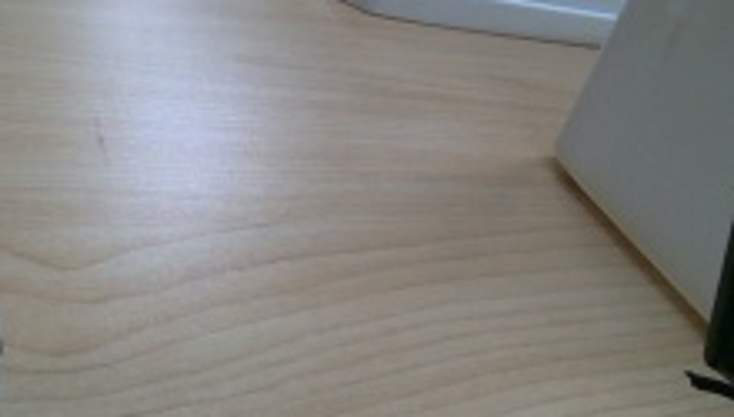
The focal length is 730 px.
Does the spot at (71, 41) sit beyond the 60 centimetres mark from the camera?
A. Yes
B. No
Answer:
B
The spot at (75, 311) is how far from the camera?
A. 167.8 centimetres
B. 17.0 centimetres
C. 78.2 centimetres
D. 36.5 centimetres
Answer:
B
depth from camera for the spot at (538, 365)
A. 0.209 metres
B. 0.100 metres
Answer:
A
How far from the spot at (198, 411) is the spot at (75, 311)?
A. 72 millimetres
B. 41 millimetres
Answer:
B
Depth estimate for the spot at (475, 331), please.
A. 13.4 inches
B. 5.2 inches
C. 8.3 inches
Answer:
C
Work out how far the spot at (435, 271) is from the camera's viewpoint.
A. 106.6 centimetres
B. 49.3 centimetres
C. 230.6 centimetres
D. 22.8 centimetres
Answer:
D
